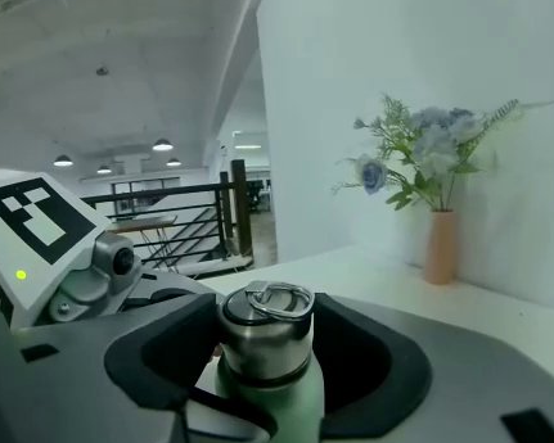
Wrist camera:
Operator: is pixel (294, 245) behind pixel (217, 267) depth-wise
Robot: no
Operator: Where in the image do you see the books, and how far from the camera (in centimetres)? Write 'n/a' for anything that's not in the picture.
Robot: n/a
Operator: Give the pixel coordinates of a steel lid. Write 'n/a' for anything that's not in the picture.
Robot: (266, 338)
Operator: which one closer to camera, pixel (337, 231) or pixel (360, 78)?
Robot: pixel (360, 78)
